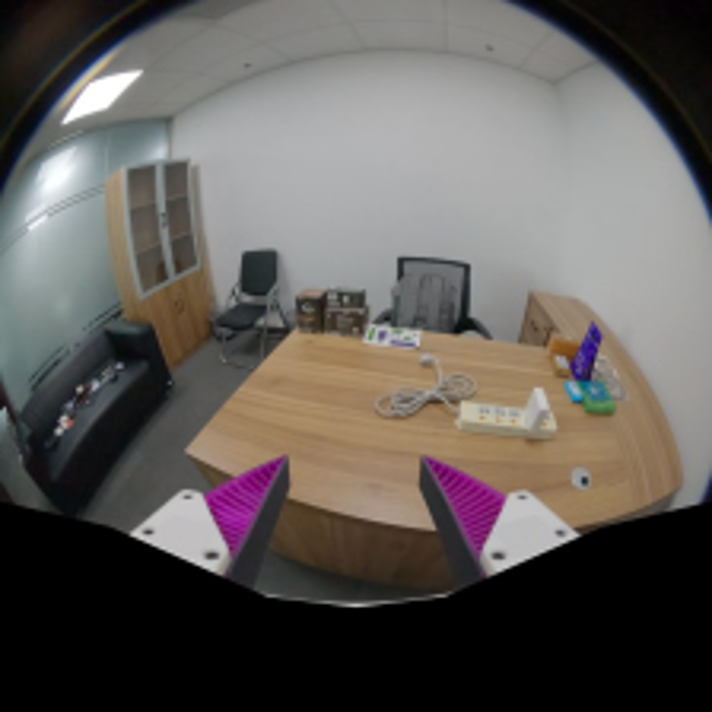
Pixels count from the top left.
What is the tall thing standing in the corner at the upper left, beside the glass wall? It is a wooden cabinet with glass-paned upper doors.
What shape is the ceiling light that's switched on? The ceiling light is a rectangular panel.
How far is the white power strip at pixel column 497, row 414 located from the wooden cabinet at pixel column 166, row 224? 2.40 m.
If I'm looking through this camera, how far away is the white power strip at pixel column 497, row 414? 0.59 m.
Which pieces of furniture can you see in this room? Desk, chairs, sofa, cabinets
